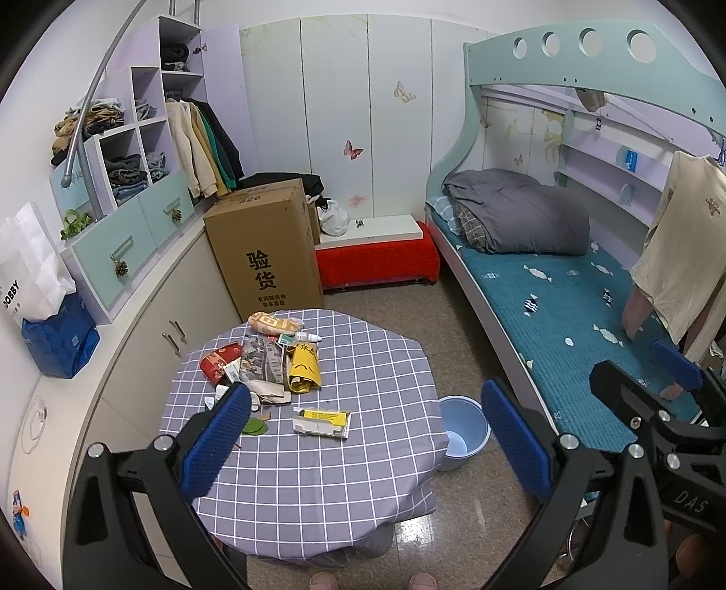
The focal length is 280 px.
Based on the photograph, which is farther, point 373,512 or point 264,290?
point 264,290

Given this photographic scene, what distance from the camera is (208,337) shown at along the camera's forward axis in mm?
1104

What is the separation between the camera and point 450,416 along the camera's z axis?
1.019m

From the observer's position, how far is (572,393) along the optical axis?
0.710m

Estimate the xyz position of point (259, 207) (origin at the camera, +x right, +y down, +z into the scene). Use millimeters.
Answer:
(-441, -400, 1063)

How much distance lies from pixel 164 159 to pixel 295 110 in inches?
33.34

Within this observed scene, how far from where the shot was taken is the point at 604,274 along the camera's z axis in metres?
1.201

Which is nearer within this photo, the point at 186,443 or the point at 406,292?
the point at 186,443

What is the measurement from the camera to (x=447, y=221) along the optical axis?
167.6 cm

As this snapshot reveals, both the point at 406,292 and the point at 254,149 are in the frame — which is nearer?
the point at 254,149

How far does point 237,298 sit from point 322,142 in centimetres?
108.4

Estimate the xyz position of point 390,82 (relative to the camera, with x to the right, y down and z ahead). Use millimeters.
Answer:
(156, -1353, 1316)

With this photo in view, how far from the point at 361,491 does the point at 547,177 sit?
239.9 cm

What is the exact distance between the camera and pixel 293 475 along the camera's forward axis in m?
0.391

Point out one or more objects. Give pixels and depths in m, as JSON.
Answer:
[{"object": "table", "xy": [363, 472], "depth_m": 0.393}, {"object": "trash", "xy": [272, 363], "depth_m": 0.542}]

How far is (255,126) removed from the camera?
140.2cm

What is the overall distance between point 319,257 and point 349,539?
1.512 m

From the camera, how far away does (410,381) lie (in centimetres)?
52.4
